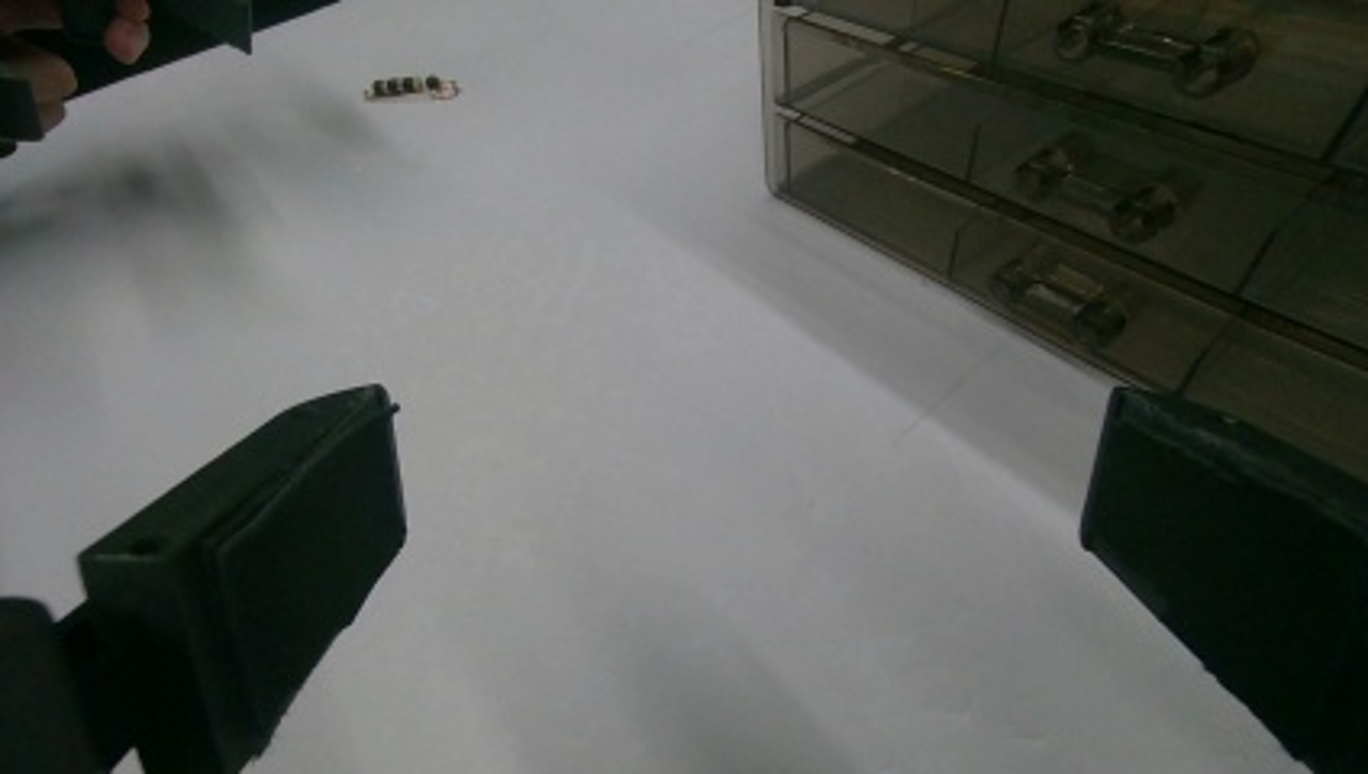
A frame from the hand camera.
The longest side of the drawer handle near [1037, 285] is approximately 3.4 centimetres.
The drawer handle near [1037, 285] measures 1.3 centimetres across.
Of the pair the drawer handle near [1037, 285] and the beaded safety pin, the one farther out is the beaded safety pin.
